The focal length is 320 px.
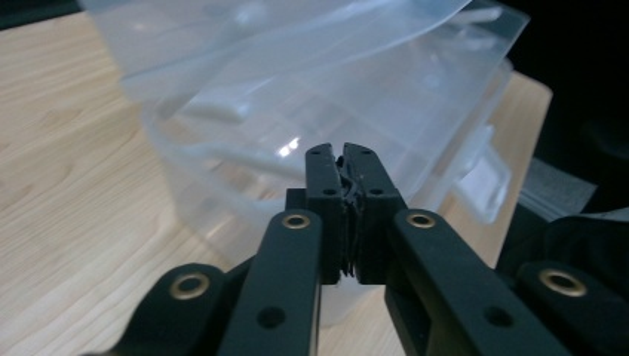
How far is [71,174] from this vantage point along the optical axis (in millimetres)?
278

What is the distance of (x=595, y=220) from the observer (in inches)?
15.17

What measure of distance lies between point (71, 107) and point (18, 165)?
81 millimetres

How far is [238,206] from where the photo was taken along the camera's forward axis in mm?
176

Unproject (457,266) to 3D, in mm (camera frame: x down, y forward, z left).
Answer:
(17, 61, -28)

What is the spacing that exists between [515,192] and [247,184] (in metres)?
0.297

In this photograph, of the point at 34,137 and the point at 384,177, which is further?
the point at 34,137

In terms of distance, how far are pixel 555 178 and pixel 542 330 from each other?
64.18 inches

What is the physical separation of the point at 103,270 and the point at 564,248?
440 mm

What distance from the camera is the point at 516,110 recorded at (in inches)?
18.74

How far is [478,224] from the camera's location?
32.2cm

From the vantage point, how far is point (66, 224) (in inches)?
9.81

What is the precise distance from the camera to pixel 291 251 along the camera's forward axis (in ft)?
0.219

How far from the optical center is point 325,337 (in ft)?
0.757

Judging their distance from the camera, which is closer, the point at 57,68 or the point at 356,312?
the point at 356,312

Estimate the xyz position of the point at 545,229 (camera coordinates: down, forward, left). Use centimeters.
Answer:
(6.6, 40.3, -29.4)

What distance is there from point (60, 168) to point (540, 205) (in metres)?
1.451

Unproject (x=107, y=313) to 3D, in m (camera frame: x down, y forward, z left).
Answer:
(0.093, 0.216, 0.139)

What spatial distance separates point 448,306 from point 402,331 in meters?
0.024

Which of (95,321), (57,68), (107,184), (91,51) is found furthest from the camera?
(91,51)

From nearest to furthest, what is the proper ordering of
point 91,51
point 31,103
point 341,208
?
point 341,208, point 31,103, point 91,51

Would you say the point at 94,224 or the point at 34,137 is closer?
the point at 94,224

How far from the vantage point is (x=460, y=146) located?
0.236 meters
